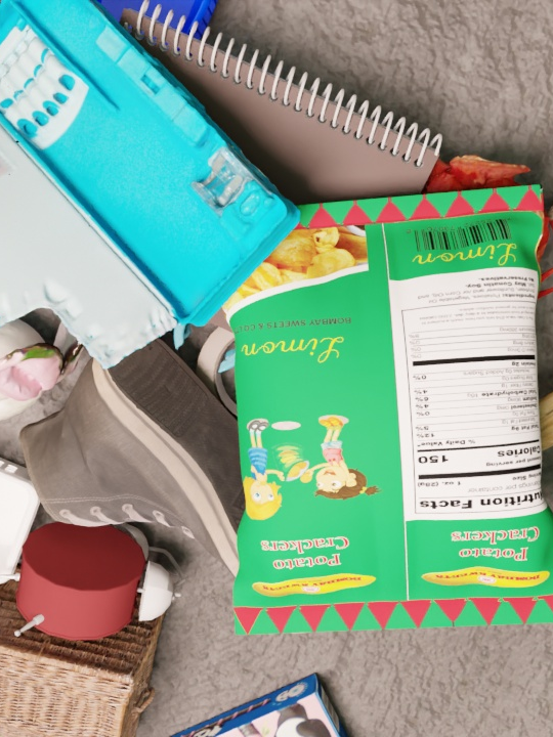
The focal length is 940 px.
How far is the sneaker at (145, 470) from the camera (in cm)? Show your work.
Edge pixels: (87, 359), (236, 571)
Physical size across the view ~ 17.5 cm
Apparent size = sqrt((236 - 87)**2 + (571 - 359)**2) = 259 px
Distance from the camera = focal length * physical size / apparent size = 940 * 17.5 / 259 = 63.5 cm
